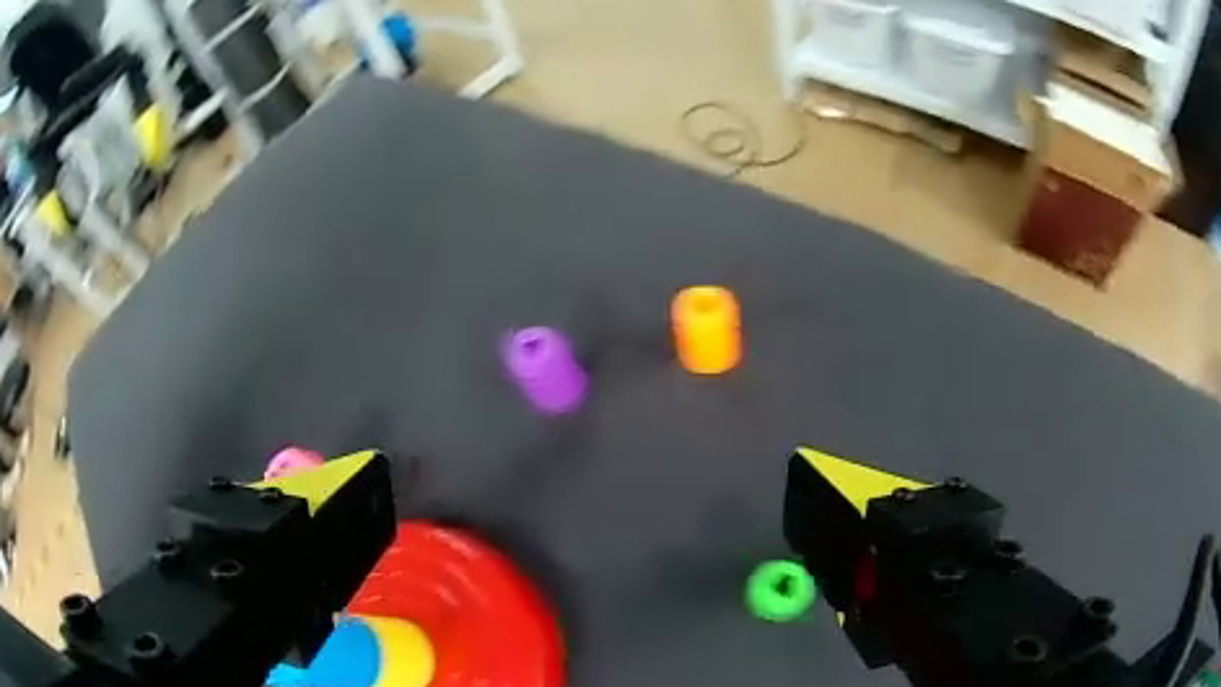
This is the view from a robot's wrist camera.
the orange cylinder physical width = 0.039 m
range to the orange cylinder = 0.319 m
